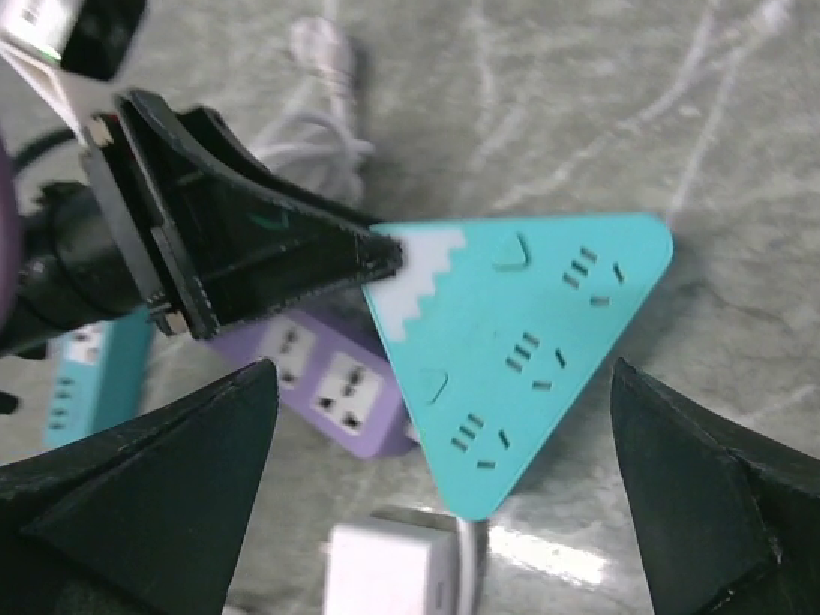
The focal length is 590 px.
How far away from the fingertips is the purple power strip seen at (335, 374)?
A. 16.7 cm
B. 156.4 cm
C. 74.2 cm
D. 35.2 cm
A

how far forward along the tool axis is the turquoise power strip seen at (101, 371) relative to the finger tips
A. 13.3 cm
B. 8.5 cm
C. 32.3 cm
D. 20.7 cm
A

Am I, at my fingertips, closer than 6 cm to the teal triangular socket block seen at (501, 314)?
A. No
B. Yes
A

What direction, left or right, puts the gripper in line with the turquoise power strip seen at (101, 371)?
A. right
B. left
B

